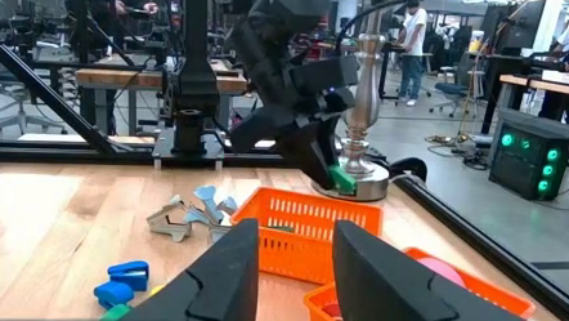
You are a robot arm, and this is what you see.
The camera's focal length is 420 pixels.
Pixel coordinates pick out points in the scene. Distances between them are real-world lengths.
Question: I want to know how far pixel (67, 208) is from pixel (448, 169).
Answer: about 3.54 metres

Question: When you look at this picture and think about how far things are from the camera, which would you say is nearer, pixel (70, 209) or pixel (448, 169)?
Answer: pixel (70, 209)

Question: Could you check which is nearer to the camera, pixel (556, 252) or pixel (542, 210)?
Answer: pixel (556, 252)

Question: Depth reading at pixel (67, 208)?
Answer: about 0.54 metres

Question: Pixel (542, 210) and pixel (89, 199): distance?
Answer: about 3.14 metres

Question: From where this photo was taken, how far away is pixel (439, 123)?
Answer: about 4.49 metres

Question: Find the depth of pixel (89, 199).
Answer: about 0.57 metres

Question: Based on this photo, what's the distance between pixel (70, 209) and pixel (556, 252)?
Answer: about 2.59 metres

